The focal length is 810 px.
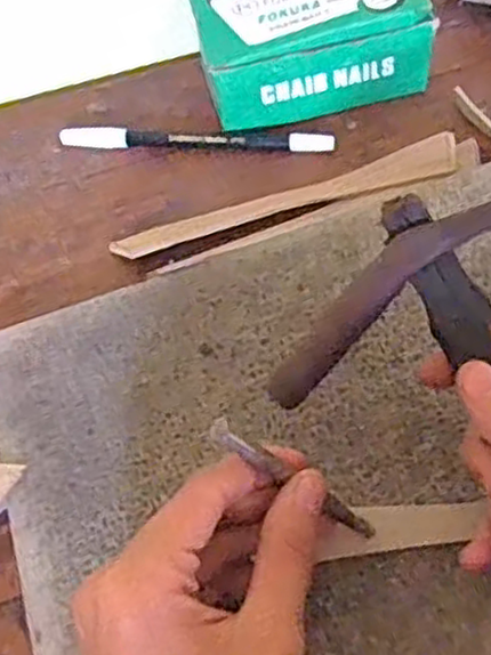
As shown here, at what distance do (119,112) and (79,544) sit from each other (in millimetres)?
244

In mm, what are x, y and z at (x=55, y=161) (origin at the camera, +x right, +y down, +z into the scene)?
(-103, -92, 454)

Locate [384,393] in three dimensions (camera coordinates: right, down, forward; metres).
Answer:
(0.061, 0.028, 0.352)

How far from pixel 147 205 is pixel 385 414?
0.170 metres

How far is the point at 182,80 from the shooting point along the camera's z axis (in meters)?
0.478

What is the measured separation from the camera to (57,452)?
0.357 meters

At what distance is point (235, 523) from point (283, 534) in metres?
0.026

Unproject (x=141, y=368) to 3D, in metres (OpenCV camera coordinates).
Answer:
(-0.046, 0.018, 0.371)

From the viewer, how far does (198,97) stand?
462 millimetres

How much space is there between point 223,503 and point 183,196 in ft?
0.650

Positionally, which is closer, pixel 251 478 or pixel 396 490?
pixel 251 478

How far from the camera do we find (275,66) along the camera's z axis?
1.367 feet

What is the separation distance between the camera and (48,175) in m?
0.451

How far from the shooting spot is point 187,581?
258 mm

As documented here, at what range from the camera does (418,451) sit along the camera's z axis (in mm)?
338

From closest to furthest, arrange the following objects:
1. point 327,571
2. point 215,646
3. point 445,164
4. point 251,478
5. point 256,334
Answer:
point 215,646, point 251,478, point 327,571, point 256,334, point 445,164

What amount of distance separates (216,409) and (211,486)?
3.32 inches

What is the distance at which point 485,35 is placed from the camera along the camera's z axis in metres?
0.458

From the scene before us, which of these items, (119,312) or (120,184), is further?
(120,184)

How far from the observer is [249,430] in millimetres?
353

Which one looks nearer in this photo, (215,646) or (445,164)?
(215,646)

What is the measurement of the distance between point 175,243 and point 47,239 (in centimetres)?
7.2

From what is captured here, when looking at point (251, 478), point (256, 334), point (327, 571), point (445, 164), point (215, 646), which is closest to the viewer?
point (215, 646)
